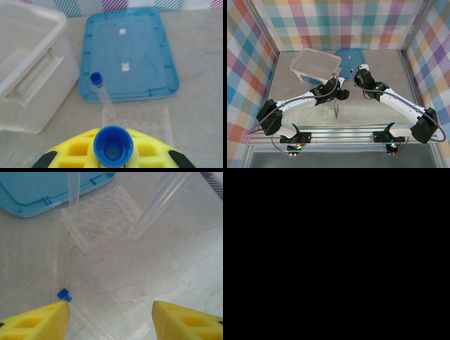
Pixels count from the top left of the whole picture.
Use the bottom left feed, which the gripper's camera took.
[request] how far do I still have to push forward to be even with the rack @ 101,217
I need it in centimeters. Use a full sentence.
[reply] Looking down the gripper's axis, the fingertips are behind the rack @ 101,217 by 21.1 cm.
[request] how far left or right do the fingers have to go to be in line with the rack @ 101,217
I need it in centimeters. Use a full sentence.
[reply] Centering the tool tip on the rack @ 101,217 calls for a sideways translation of 1.7 cm to the left.
